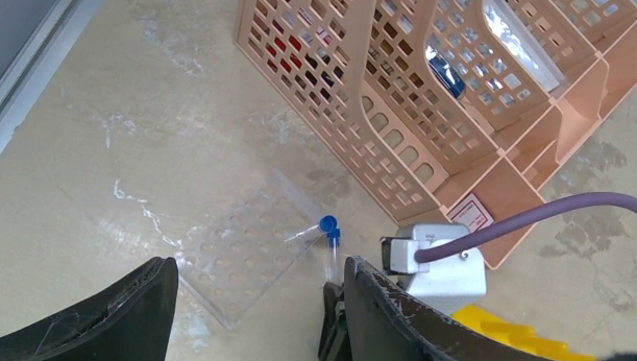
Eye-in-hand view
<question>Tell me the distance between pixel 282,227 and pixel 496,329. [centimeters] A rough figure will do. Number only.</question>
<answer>23</answer>
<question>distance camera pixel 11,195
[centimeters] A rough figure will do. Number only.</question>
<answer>37</answer>
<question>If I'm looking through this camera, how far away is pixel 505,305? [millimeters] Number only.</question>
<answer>473</answer>
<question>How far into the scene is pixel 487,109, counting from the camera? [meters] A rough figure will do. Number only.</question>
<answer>0.50</answer>
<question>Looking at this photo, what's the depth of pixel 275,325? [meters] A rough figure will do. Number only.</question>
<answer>0.41</answer>
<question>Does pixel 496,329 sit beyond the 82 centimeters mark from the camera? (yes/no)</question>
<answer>No.</answer>
